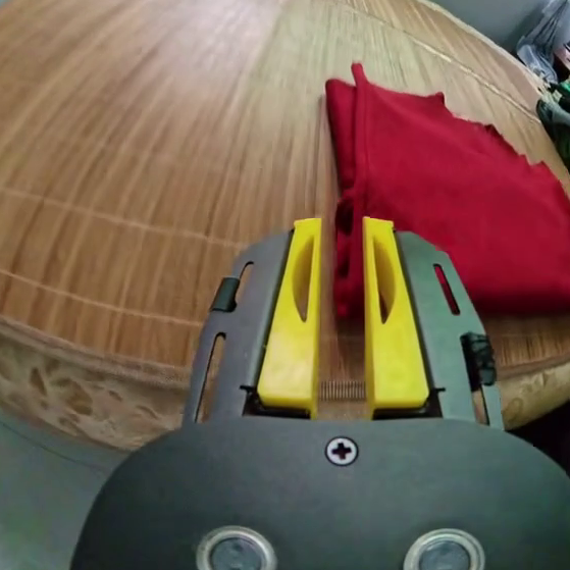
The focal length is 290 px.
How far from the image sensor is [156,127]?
0.245m

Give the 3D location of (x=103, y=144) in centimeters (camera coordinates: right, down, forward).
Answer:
(-17.9, -12.0, 22.5)

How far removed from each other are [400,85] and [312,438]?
540 millimetres

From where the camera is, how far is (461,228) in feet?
0.877

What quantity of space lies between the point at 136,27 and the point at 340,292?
1.492ft

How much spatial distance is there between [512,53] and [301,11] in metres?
2.018

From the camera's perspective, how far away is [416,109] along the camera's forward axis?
33.2 centimetres

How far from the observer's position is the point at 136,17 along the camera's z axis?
0.925 ft

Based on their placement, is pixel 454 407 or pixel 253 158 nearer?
pixel 454 407

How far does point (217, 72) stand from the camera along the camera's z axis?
11.33 inches

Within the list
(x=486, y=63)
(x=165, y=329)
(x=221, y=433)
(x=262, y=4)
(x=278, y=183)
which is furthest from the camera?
(x=486, y=63)

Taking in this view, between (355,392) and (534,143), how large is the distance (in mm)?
832

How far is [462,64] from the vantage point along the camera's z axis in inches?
21.48

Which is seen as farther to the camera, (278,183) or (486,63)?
(486,63)

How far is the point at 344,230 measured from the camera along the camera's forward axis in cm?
26.1

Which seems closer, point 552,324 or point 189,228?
point 189,228

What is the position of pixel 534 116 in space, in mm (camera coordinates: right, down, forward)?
(855, -553, 617)

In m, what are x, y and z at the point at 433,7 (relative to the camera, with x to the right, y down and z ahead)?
(0.622, -1.227, 0.755)

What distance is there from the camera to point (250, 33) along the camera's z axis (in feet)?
1.082

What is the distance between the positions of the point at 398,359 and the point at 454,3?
8.124 feet

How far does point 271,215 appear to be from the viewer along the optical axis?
25.0 cm

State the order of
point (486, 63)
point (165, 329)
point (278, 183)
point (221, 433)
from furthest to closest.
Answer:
point (486, 63) → point (278, 183) → point (165, 329) → point (221, 433)

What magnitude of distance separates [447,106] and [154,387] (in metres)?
0.613
